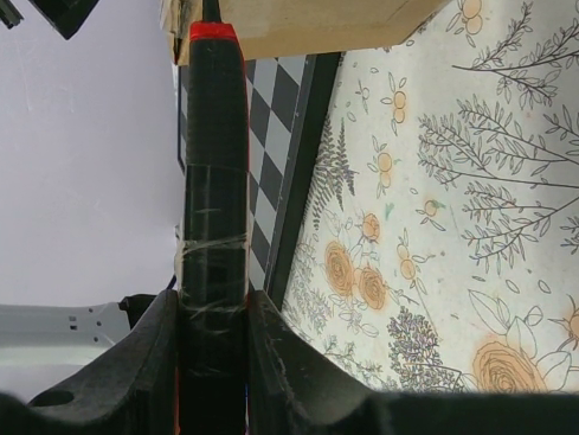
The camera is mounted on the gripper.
| Euclidean the surface at column 330, row 328–the surface at column 162, row 262 (cm) | 57.7 |
| the surface at column 567, row 208/the surface at column 111, row 395 farther from lens | surface at column 567, row 208 |
| the surface at column 437, row 293 depth estimate (cm) | 27.5 |
| Euclidean distance the surface at column 111, row 395 to the surface at column 276, row 78 (cm) | 31.9 |
| more distant of the surface at column 191, row 330 / the surface at column 162, row 262 | surface at column 162, row 262 |
| line length the surface at column 567, row 208 to the surface at column 437, row 293 (cm) | 8.8 |
